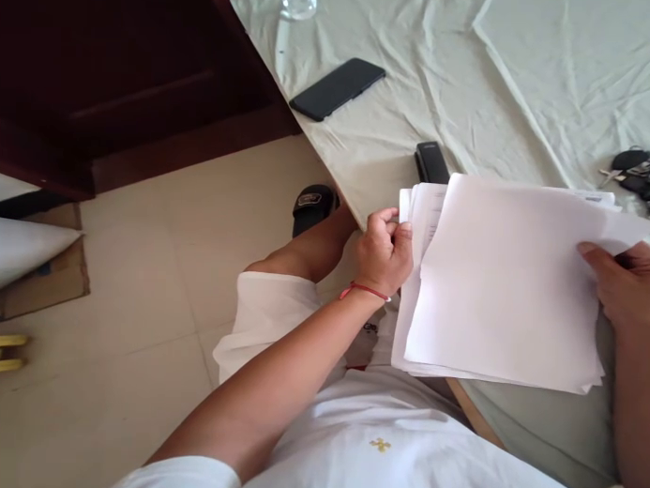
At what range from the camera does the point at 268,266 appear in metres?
0.560

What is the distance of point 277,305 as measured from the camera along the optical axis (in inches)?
20.14

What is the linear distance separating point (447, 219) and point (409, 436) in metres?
0.276

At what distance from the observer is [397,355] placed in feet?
1.068

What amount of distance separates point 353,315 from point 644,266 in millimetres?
304

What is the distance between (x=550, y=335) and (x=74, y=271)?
59.76 inches

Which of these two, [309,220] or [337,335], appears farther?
[309,220]

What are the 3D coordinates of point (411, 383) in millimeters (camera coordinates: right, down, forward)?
(124, 263, 402)

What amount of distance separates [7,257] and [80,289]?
24.9cm

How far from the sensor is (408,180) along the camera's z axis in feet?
1.384

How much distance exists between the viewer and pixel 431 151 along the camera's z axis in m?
0.379

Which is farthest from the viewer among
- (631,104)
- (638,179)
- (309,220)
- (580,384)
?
(309,220)

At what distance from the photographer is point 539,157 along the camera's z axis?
385mm

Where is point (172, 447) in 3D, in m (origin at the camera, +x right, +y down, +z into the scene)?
(-0.121, 0.217, 0.250)

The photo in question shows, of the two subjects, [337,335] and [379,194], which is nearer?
[337,335]

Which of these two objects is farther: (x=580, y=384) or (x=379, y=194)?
(x=379, y=194)

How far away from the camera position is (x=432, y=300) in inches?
12.82

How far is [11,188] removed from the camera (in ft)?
3.970

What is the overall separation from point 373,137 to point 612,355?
48.6cm

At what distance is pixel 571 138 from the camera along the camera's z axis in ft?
1.260

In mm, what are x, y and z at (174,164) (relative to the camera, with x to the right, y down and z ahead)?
(-637, -448, 1374)

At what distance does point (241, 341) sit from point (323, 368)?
24.2cm

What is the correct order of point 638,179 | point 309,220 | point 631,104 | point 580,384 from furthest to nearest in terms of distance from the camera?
point 309,220 > point 631,104 > point 638,179 > point 580,384
